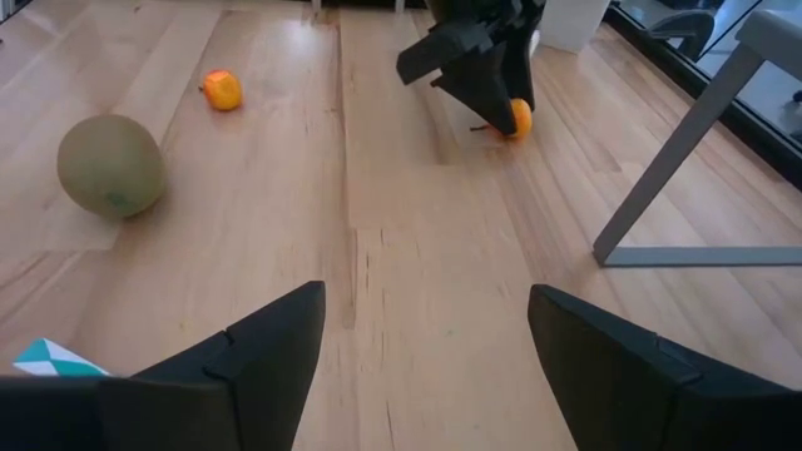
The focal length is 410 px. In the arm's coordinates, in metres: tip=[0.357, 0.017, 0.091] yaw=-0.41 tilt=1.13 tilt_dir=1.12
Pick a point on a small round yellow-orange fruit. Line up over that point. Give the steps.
Small round yellow-orange fruit: pixel (221, 87)
Spot straight below the gripper: (400, 432)
Offset right in the image ≈ -0.147 m
Offset up in the image ≈ 0.246 m
Image right, in the arm's axes = (cos(yaw), sin(yaw)) = (cos(-0.41), sin(-0.41)) = (0.917, -0.399)
Image up, in the arm's axes = (-sin(yaw), cos(yaw)) = (0.399, 0.917)
Move = offset right × image right + offset up × image up = -0.147 × (0.917, -0.399) + 0.246 × (0.399, 0.917) = (-0.037, 0.284) m
New position = tip + move = (0.357, 0.017) + (-0.037, 0.284) = (0.320, 0.301) m
Length of the move = √((-0.037)² + 0.284²) = 0.286 m
Lined up before the move (within 0.02 m)? 0.286 ≥ 0.02, so no
